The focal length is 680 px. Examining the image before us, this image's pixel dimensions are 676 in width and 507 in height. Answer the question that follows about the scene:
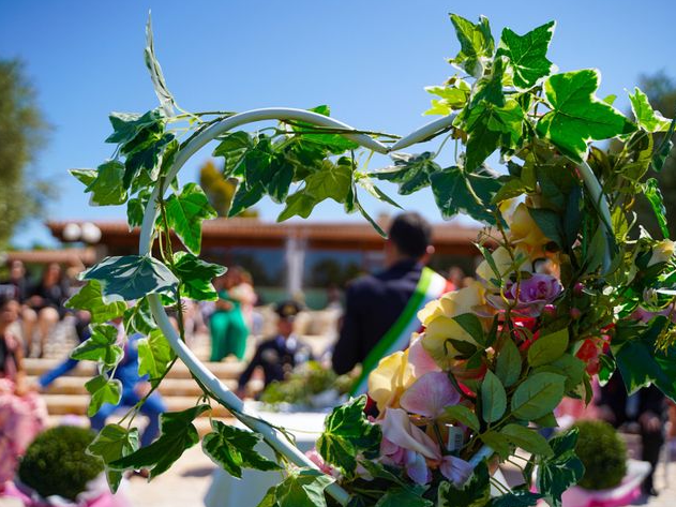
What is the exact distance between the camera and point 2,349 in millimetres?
5568

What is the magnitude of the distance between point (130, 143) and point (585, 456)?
10.2 feet

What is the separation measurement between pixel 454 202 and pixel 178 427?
483mm

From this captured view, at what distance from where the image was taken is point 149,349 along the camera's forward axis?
3.55 feet

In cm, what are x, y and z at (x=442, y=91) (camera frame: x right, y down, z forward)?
(15, -23, 94)

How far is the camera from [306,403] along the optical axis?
3.92 metres

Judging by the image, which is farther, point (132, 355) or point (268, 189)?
point (132, 355)

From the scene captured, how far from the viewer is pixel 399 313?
300 cm

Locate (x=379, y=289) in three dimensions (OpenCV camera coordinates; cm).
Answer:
(19, 16, 304)

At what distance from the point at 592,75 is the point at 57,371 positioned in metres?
4.89

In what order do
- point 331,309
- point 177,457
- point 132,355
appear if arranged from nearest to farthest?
point 177,457 → point 132,355 → point 331,309

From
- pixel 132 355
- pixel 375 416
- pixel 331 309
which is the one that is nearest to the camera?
pixel 375 416

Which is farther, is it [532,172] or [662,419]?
[662,419]

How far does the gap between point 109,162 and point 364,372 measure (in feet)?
6.97

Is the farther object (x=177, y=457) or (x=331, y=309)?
(x=331, y=309)

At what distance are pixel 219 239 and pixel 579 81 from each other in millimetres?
22407

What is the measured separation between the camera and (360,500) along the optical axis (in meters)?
0.92

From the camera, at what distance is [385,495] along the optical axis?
87 centimetres

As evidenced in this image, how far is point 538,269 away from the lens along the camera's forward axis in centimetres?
106

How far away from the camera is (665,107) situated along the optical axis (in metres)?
17.7

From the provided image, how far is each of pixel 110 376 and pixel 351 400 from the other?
1.45 ft

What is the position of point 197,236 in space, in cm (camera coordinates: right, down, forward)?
(-22, -3, 105)

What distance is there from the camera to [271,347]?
6.73 meters
